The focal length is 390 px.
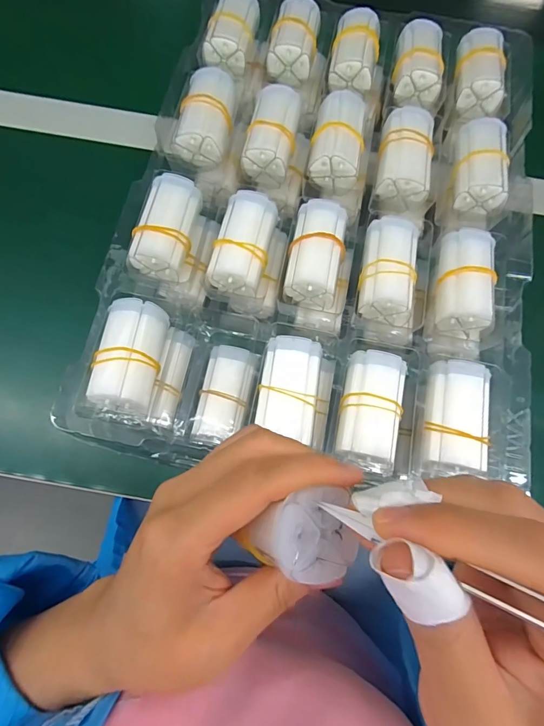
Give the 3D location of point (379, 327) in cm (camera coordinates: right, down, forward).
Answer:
(7.9, -2.7, 29.1)

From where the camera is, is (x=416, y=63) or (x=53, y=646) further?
(x=416, y=63)

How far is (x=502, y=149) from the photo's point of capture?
0.288m

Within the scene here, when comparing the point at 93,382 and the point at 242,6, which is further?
the point at 242,6

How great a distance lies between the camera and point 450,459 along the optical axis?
8.97 inches

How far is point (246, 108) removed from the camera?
0.308 meters

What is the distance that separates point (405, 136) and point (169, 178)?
0.571 ft

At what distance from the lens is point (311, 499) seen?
14.9cm

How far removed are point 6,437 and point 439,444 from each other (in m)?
0.298

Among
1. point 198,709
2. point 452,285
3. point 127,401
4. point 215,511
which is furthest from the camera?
point 452,285

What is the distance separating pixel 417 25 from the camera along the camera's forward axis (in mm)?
332

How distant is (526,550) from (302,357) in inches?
6.28

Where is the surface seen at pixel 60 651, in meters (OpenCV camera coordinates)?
(-0.092, 0.125, 0.172)

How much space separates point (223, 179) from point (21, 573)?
0.296 meters

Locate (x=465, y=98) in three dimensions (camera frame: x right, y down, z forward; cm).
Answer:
(15.7, -21.5, 32.1)

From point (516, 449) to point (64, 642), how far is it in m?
0.256

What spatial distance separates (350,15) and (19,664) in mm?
492

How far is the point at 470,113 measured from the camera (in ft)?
1.079

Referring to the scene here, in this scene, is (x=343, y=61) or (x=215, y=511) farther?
(x=343, y=61)

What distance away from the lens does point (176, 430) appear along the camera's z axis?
26.2cm

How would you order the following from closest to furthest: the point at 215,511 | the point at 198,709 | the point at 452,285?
the point at 215,511 → the point at 198,709 → the point at 452,285

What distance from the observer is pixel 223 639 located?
14.9 centimetres

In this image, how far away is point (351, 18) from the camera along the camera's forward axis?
0.334 m
